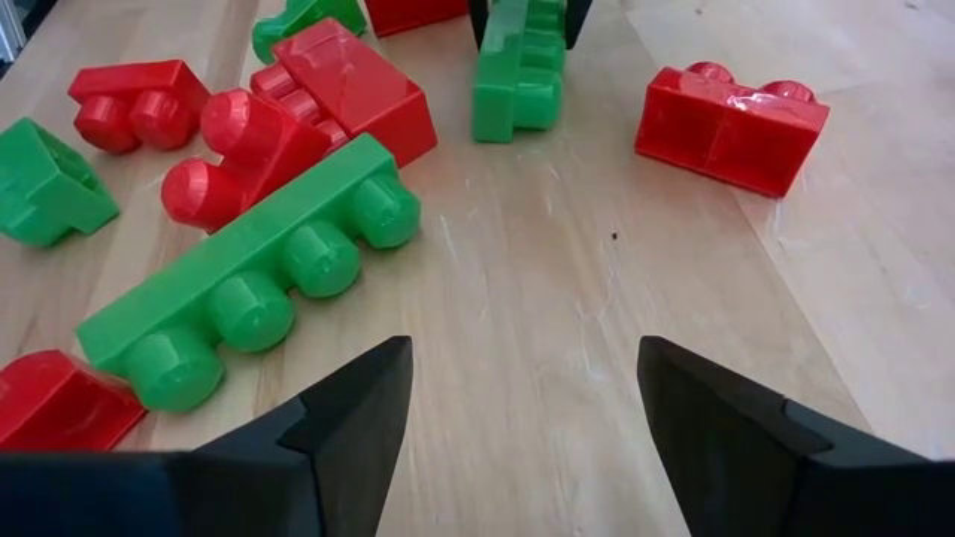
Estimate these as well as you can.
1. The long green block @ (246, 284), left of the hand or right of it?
With the gripper as reference, the long green block @ (246, 284) sits to the left.
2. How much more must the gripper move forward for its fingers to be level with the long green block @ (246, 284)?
Along the tool axis, the long green block @ (246, 284) sits beyond the tool tip by 6.7 cm.
